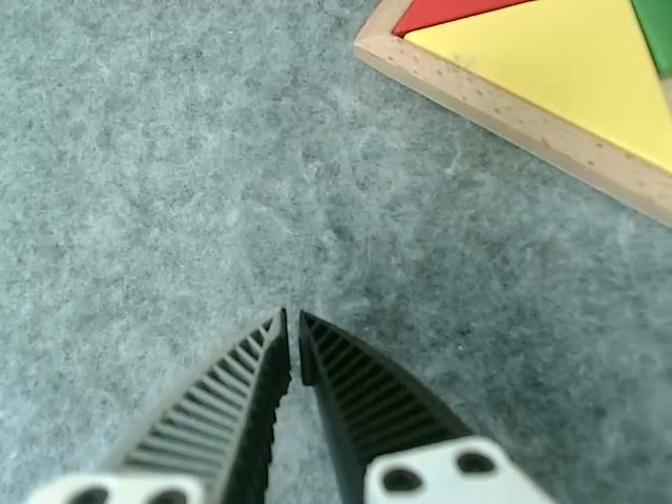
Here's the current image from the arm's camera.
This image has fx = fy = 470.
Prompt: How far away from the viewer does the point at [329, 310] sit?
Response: 15.8 cm

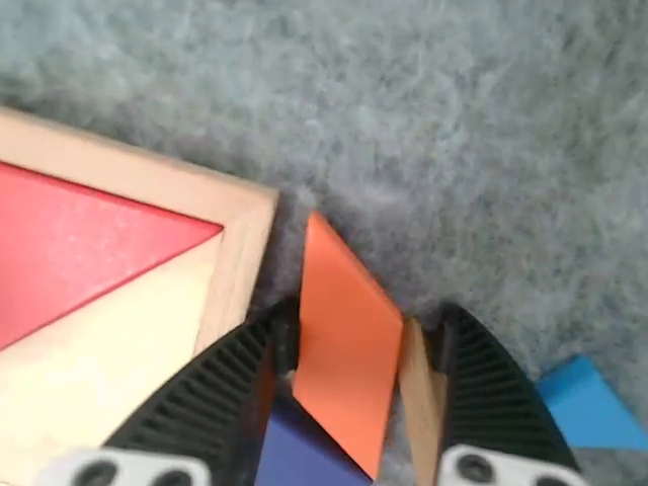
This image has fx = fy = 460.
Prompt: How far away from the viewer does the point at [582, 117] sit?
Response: 10.8 cm

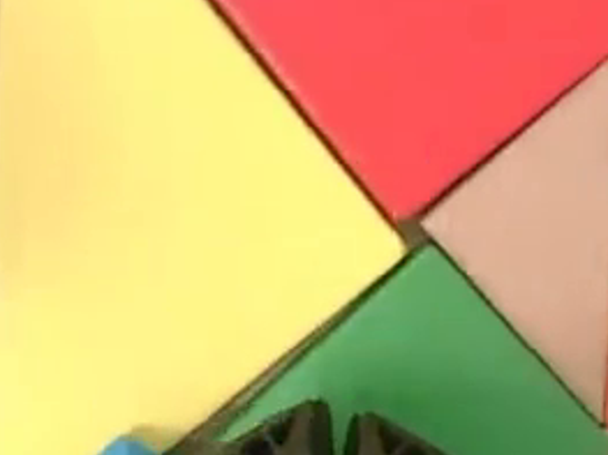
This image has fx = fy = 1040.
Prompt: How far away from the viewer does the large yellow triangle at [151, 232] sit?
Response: 13.1 cm

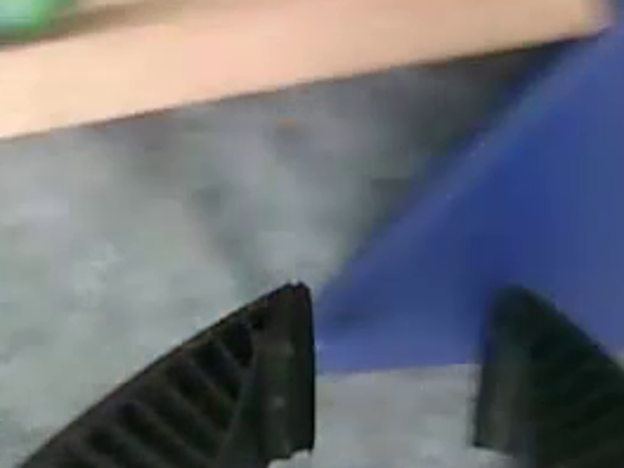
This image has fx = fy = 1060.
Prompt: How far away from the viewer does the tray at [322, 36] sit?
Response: 11.4 cm

